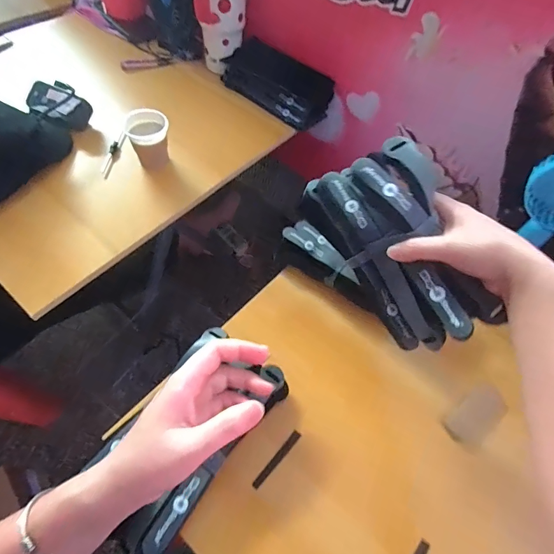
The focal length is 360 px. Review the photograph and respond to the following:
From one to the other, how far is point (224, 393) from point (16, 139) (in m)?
0.469

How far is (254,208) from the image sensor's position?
43.92 inches

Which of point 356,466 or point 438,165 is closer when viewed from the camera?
point 356,466

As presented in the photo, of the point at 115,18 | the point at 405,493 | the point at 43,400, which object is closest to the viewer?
the point at 405,493

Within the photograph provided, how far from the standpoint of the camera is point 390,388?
55.1 centimetres

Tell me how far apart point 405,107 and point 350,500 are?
2.057 ft

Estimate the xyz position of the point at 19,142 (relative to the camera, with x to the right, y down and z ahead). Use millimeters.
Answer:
(-359, -188, 497)

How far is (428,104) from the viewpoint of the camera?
58.5 centimetres

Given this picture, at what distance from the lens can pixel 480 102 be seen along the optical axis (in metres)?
0.533

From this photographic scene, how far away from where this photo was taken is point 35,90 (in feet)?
2.037

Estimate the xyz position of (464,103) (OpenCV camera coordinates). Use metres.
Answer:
(0.288, -0.267, 0.549)

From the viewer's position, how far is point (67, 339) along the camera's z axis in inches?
40.01

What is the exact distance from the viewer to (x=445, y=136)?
594mm

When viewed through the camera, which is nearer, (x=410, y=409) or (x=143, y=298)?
(x=410, y=409)

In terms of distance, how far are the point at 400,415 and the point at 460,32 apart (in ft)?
1.831

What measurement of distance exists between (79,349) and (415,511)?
37.33 inches

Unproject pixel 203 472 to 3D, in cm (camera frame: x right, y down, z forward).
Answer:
(-7.3, 19.4, 35.8)

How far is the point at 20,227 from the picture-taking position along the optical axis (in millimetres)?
545

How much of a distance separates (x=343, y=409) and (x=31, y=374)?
2.853 ft

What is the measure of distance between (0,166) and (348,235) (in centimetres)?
48.8

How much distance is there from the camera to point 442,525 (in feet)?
1.463

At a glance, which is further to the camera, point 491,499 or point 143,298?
point 143,298

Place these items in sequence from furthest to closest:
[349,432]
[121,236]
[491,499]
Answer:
[121,236] → [349,432] → [491,499]
